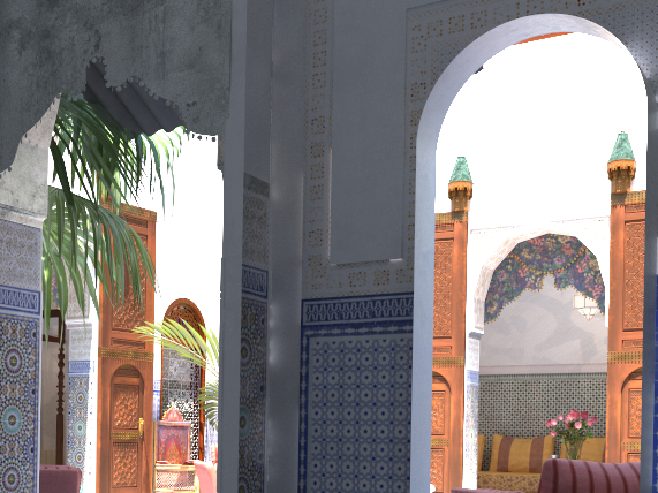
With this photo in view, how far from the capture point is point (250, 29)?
352 cm

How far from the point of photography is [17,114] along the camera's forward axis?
3.80 meters

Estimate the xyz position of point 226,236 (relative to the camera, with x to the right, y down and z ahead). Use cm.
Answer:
(-33, -3, 325)

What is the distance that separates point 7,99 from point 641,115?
517 centimetres

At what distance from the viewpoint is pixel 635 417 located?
7.25 meters

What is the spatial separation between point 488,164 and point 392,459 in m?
5.31

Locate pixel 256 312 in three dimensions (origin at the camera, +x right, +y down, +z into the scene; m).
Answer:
(-0.24, 0.22, 3.40)

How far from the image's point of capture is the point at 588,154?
7830 millimetres

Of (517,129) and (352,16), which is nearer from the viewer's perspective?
(352,16)

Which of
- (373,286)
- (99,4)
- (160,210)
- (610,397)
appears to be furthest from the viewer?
(160,210)

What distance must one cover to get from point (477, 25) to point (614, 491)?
1.63m

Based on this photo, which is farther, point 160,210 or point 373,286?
point 160,210

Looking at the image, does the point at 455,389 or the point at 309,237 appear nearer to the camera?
the point at 309,237

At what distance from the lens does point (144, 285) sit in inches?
315

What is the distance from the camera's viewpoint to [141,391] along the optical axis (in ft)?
25.7

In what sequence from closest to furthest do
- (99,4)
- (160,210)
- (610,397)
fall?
(99,4), (610,397), (160,210)

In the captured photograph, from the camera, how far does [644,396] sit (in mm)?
2711

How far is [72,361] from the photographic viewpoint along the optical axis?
7647 millimetres

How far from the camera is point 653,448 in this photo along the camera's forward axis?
109 inches

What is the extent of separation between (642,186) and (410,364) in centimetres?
490

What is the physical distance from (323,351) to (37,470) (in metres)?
1.37

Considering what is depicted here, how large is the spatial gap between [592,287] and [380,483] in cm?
512

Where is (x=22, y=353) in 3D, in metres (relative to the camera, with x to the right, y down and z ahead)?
(-1.20, 0.41, 3.87)
